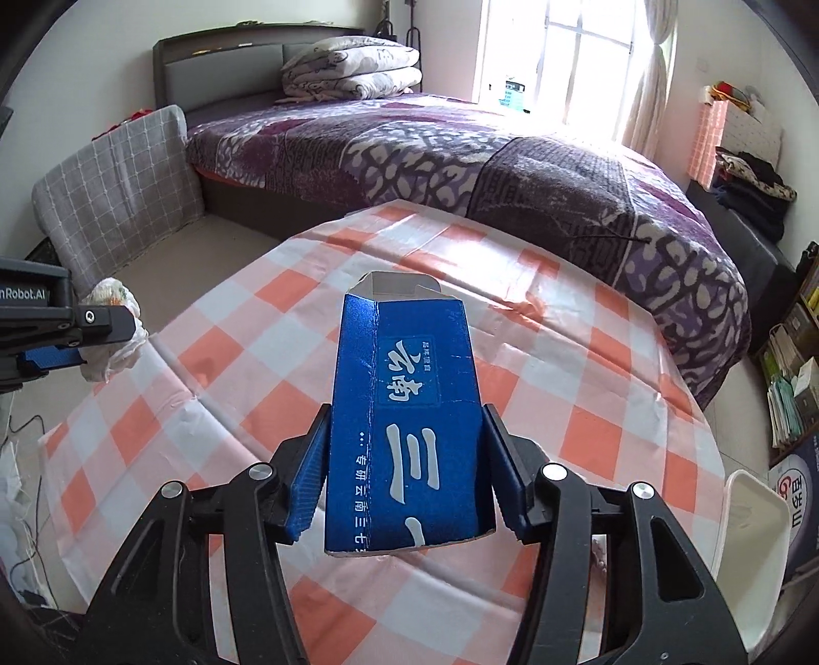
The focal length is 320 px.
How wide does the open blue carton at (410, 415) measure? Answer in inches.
About 2.1in.
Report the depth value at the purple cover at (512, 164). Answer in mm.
About 446mm.
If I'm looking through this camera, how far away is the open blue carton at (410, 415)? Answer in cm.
About 10.6cm.
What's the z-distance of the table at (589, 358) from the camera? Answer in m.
About 0.275m.
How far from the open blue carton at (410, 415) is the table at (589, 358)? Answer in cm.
About 24.5cm.
